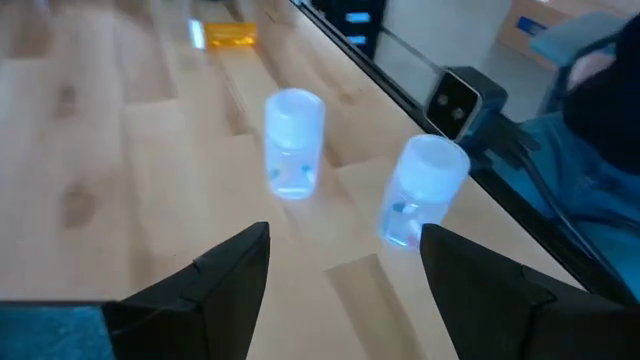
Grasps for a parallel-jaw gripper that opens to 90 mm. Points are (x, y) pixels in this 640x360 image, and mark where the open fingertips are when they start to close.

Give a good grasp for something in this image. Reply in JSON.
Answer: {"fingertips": [[372, 175], [468, 218]]}

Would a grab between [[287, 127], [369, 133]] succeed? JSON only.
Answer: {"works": false, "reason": "finger_hits_object"}

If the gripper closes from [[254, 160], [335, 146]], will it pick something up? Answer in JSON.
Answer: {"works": true}

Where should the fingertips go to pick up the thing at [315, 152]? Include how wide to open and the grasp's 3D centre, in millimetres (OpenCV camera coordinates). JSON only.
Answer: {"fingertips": [[247, 145], [337, 150]], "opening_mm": 54, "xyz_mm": [-17, -21, 194]}

